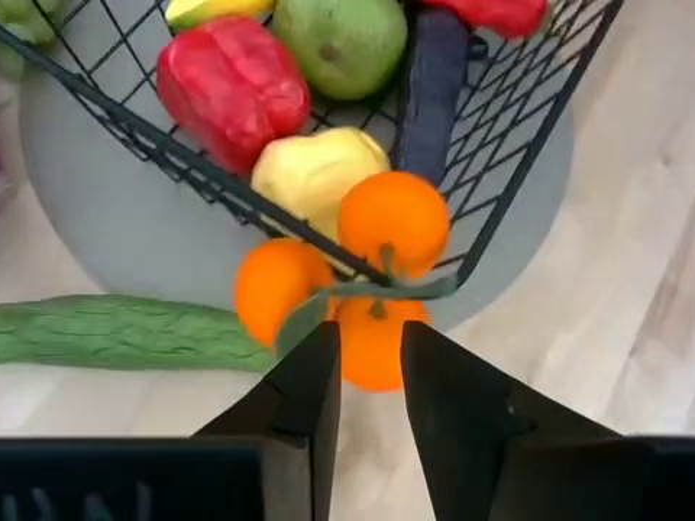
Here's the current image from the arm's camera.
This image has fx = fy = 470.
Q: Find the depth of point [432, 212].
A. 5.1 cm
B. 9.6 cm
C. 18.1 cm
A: C. 18.1 cm
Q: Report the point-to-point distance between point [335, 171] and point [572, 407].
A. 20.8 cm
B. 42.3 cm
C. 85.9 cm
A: A. 20.8 cm
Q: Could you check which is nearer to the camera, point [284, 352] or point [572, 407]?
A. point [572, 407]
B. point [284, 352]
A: B. point [284, 352]
